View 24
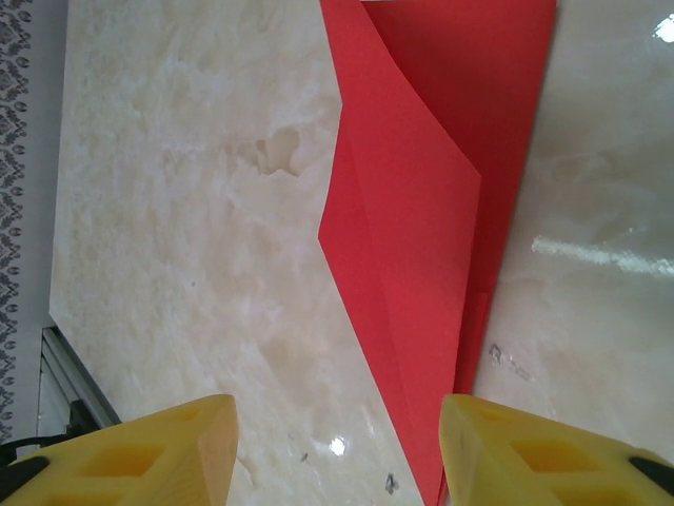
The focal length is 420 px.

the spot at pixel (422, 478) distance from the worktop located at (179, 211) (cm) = 25.2
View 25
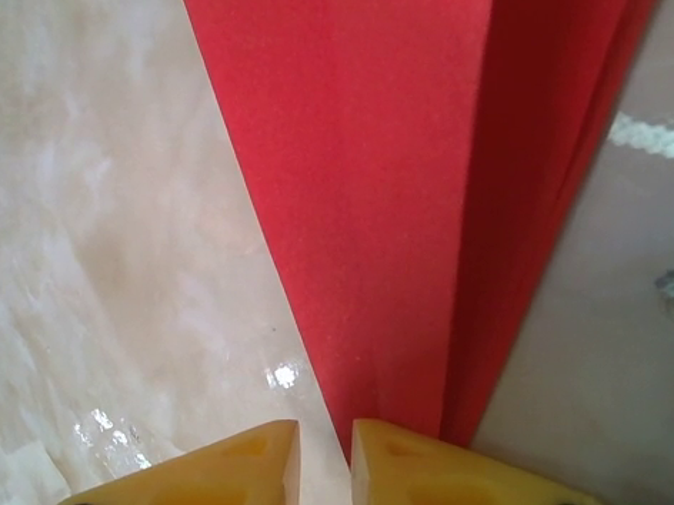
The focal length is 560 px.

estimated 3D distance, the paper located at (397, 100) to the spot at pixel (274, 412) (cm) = 6.3
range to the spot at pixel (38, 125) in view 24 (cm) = 58.1
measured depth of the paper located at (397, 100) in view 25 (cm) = 8.0
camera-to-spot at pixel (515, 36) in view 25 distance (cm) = 6.7
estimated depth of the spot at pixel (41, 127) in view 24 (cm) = 58.2
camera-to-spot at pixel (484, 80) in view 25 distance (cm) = 7.1
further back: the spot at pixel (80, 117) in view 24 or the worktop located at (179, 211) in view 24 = spot at pixel (80, 117) in view 24
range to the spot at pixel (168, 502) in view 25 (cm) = 7.0
